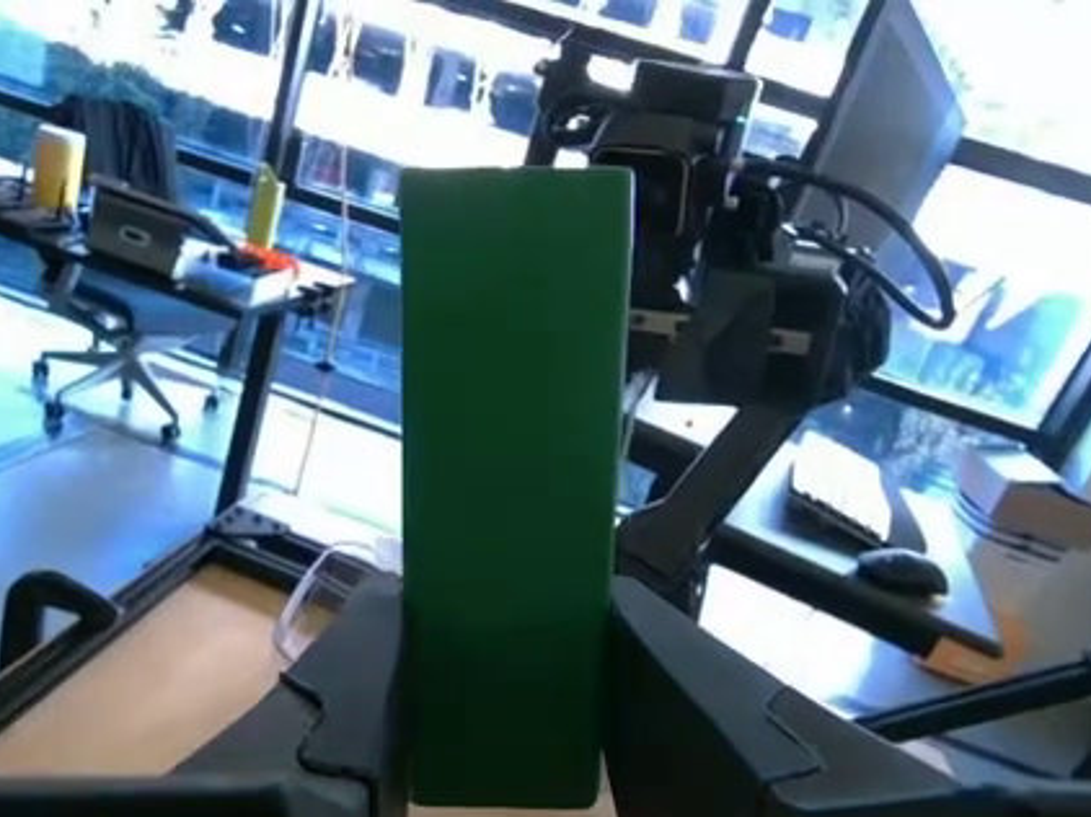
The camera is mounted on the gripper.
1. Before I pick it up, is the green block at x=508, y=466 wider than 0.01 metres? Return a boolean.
True
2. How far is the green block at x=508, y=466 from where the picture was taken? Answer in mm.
90 millimetres, roughly.
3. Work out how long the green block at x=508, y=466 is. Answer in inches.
Looks like 2.8 inches.
